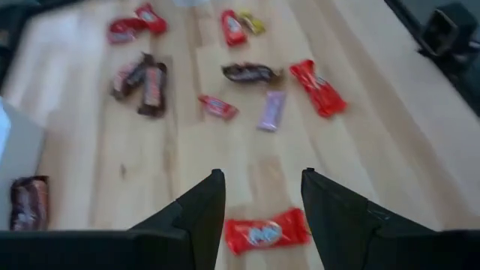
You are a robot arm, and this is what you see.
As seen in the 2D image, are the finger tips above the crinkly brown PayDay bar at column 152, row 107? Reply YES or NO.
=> NO
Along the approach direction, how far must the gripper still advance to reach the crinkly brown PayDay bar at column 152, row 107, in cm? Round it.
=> 26 cm
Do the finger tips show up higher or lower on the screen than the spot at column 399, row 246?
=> higher
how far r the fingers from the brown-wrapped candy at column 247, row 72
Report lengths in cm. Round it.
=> 26 cm
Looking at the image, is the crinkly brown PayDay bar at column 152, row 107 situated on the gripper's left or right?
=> left
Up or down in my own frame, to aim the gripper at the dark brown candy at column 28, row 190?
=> down
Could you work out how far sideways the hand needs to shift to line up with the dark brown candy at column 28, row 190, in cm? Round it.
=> 30 cm to the left
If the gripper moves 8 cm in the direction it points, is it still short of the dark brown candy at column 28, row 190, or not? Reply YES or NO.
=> YES
